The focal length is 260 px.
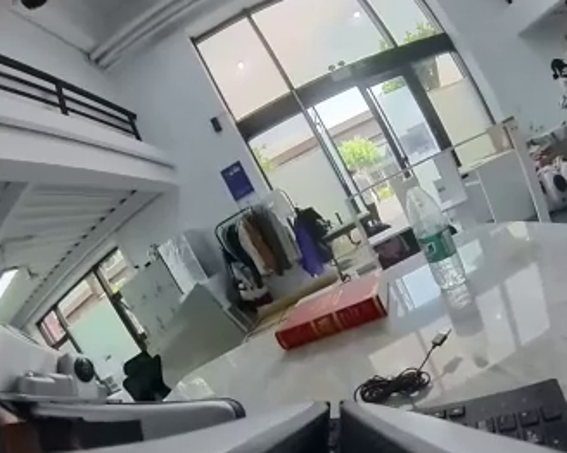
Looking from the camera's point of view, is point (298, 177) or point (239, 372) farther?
point (298, 177)

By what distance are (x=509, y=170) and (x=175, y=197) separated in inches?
158.39

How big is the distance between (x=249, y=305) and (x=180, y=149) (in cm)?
231.5

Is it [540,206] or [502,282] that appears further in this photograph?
[540,206]

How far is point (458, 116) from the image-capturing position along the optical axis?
3217 mm

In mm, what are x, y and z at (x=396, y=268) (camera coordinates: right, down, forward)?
(331, 118, 713)

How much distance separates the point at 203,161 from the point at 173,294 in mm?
1791

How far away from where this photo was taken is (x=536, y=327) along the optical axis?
211 mm

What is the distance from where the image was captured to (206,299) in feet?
10.035

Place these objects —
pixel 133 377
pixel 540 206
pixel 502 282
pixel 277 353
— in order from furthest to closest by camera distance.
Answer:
pixel 133 377, pixel 540 206, pixel 277 353, pixel 502 282

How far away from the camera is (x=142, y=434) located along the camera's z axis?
0.089 metres

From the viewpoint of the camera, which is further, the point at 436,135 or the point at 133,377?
the point at 436,135

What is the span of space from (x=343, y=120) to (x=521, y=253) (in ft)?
11.664

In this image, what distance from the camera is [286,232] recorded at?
10.227 feet

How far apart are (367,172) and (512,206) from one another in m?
1.920

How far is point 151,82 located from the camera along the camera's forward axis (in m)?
3.687

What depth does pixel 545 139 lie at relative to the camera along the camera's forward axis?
2243 millimetres

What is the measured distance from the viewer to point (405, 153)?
341.9 cm

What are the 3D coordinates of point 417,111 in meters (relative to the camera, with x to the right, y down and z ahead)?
(1.814, -1.709, 3.370)

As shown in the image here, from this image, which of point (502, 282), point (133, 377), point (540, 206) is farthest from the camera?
point (133, 377)

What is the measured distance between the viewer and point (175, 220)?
3.691m

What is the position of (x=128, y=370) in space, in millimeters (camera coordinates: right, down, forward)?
(-1678, 1403, 2352)

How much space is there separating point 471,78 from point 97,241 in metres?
6.170
